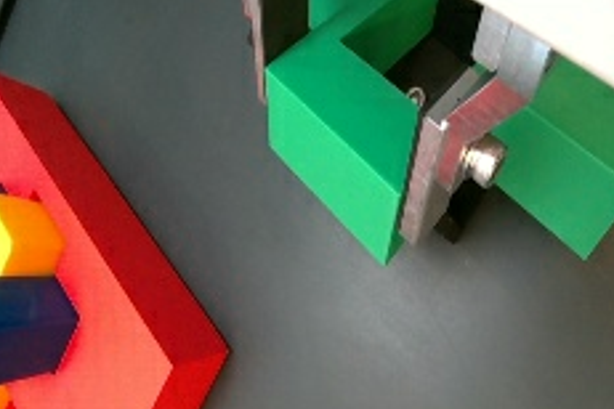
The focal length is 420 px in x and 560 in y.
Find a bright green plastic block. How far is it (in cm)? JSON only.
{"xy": [338, 126], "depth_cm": 14.7}
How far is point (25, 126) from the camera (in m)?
0.275
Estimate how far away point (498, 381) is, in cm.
19.9
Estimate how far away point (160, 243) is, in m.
0.285
